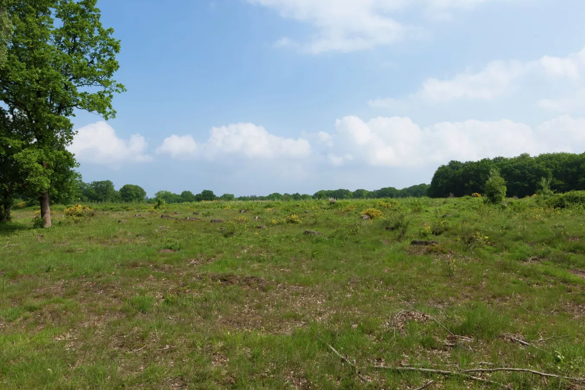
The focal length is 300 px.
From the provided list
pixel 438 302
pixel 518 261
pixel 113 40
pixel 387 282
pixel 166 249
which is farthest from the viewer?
pixel 113 40

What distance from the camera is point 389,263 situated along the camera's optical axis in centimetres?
1503

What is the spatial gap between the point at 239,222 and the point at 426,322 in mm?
19583

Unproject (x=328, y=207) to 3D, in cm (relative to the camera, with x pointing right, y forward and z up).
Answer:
(434, 3564, -161)

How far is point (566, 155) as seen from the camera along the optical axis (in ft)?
218

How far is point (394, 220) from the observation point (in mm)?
22406

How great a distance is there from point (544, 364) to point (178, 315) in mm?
9572

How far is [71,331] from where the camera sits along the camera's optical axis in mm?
8163

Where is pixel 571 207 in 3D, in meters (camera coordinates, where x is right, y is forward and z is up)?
(22.76, 24.36, -1.06)

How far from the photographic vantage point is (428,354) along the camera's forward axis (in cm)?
718

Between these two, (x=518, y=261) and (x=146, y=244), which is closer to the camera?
(x=518, y=261)

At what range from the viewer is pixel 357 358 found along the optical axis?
22.8 feet

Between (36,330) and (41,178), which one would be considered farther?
(41,178)

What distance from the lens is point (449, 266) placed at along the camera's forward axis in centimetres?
1396

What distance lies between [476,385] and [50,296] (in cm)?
1335

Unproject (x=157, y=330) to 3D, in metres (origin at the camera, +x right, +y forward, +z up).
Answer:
(-3.75, 8.20, -3.78)

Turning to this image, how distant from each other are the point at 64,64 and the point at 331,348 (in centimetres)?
2973

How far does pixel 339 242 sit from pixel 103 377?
590 inches

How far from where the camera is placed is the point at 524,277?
1291 cm

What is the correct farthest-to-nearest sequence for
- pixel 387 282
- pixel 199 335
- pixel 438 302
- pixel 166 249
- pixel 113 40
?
1. pixel 113 40
2. pixel 166 249
3. pixel 387 282
4. pixel 438 302
5. pixel 199 335

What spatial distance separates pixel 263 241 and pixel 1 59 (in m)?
20.7

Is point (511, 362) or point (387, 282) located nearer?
point (511, 362)

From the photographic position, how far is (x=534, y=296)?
35.3 feet
